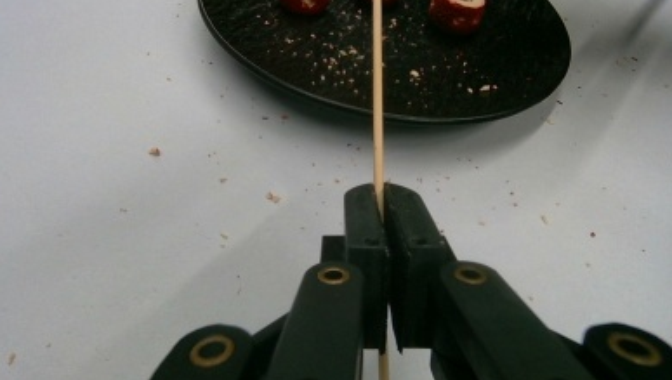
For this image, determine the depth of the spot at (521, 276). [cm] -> It's 14.5 centimetres away.
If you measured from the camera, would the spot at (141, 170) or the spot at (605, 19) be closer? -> It's the spot at (141, 170).
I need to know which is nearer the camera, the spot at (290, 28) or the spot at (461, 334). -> Pretty sure it's the spot at (461, 334).
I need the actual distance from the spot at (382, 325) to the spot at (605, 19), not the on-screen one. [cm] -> Close to 31.8 centimetres.
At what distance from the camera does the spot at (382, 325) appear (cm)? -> Its depth is about 7.9 centimetres.
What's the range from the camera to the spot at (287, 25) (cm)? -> That's 20.5 centimetres.
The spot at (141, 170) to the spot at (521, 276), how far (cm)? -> Approximately 15.7 centimetres.
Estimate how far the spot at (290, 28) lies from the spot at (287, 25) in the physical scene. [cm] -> Straight line: 0.3 centimetres.
